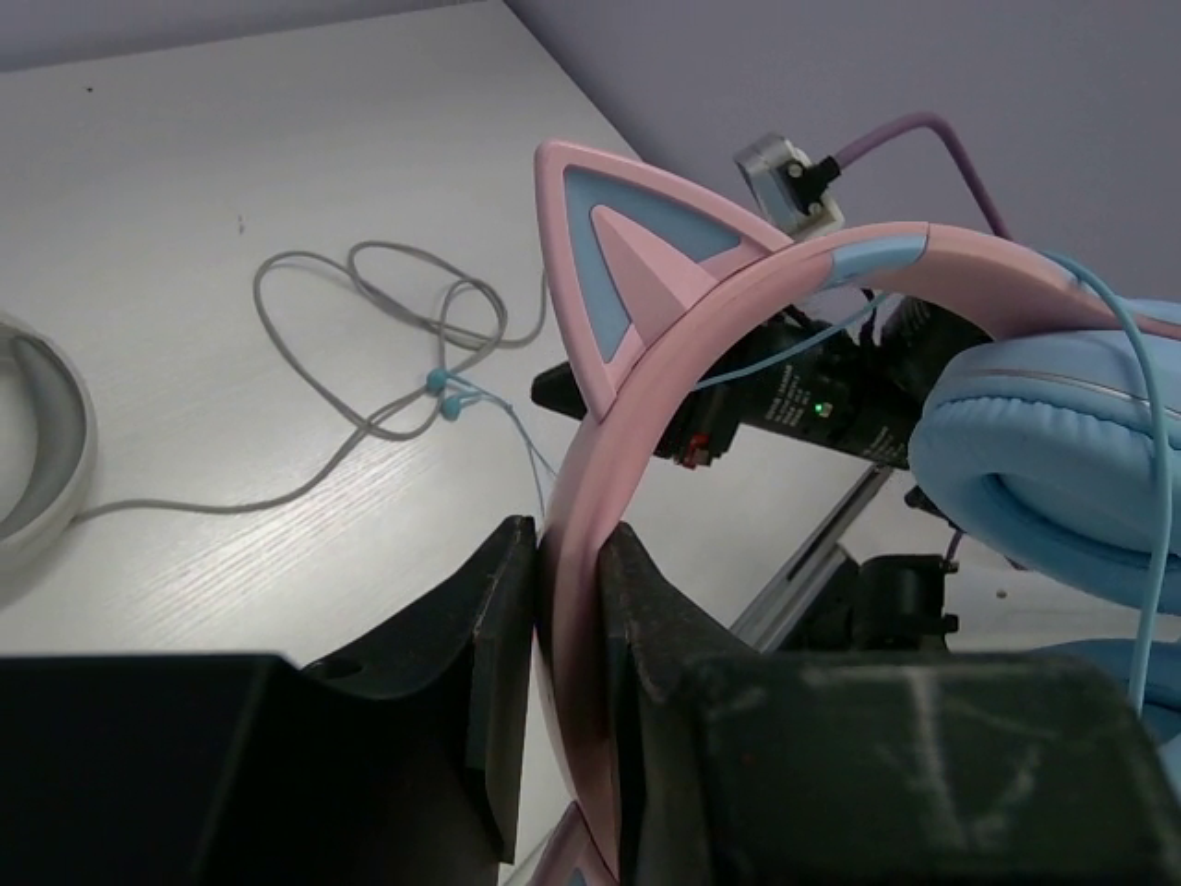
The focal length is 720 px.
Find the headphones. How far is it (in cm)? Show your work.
Pixel: (56, 388)
Endpoints: (47, 340), (47, 547)
Apparent size = 547 − 340 = 207 px
Real size ≈ 12.5 cm
Depth = focal length × real size ÷ apparent size = 720 × 12.5 ÷ 207 = 43.5 cm
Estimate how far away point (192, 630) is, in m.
0.442
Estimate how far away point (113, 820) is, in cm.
3.0
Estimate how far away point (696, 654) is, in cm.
7.9
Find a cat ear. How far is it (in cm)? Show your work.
Pixel: (637, 240)
Endpoints: (535, 160), (679, 315)
Apparent size = √((679 − 535)² + (315 − 160)²) = 212 px
Real size ≈ 4.0 cm
Depth = focal length × real size ÷ apparent size = 720 × 4.0 ÷ 212 = 13.6 cm
